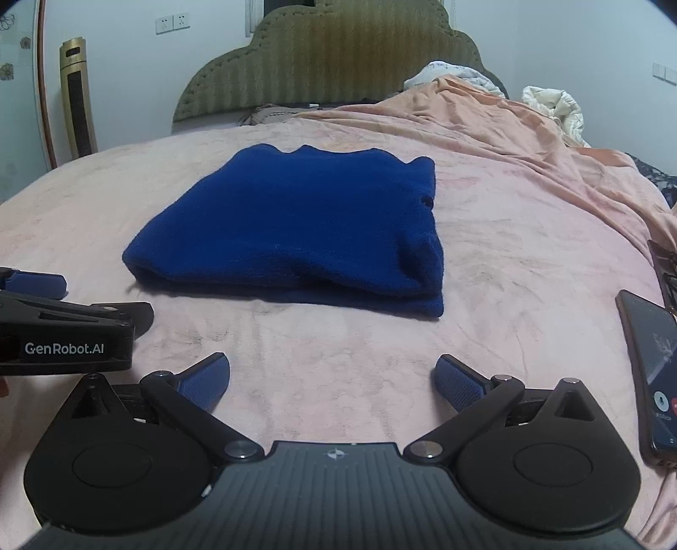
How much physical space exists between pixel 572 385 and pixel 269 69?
64.04 inches

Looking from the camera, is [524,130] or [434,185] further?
[524,130]

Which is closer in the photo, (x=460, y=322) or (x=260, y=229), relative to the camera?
(x=460, y=322)

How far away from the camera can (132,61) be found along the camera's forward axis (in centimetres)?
98.4

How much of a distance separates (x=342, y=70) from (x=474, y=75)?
0.824 m

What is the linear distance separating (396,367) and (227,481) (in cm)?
11.0

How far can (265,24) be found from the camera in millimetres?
1093

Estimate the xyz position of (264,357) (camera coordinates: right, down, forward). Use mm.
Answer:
(-34, 36, 148)

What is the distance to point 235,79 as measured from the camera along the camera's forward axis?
3.999 feet

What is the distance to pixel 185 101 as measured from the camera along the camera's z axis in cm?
119.5

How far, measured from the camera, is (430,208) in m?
0.206

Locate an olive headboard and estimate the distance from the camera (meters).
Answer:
[339,59], 1.309 meters

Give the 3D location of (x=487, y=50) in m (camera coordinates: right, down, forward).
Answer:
(1.022, -1.550, 1.472)

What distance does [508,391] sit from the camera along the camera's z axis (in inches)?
3.08

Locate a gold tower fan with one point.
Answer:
(78,97)

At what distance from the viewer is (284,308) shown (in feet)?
0.574

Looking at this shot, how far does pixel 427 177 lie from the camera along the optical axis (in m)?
0.279

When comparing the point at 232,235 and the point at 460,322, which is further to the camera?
the point at 232,235

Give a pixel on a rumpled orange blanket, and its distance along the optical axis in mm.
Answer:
[529,136], 544 mm

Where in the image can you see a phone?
[652,372]

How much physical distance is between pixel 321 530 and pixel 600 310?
24.5 cm
